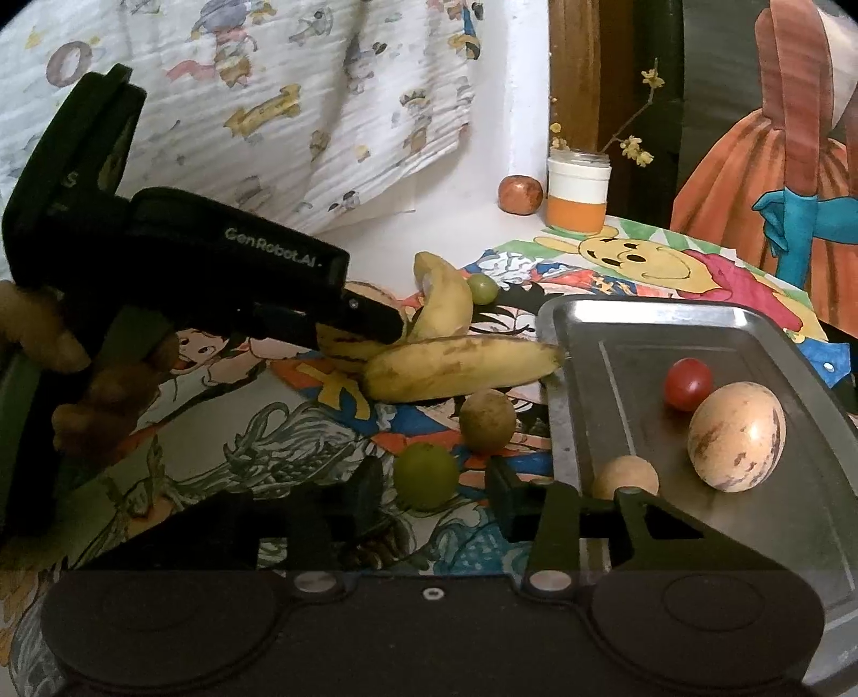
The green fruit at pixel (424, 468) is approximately 2.5 cm in width.
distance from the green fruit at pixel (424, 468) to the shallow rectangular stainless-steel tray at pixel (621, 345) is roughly 17.5 cm
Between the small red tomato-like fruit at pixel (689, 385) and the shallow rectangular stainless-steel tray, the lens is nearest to the small red tomato-like fruit.
